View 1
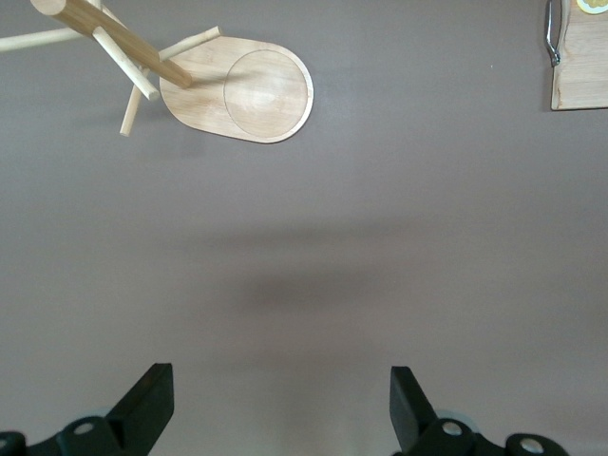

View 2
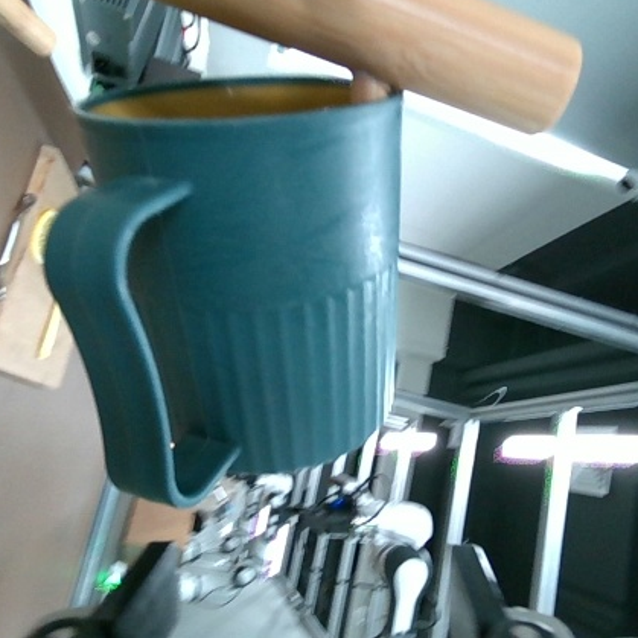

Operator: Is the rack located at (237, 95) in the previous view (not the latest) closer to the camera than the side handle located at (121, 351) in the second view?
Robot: No.
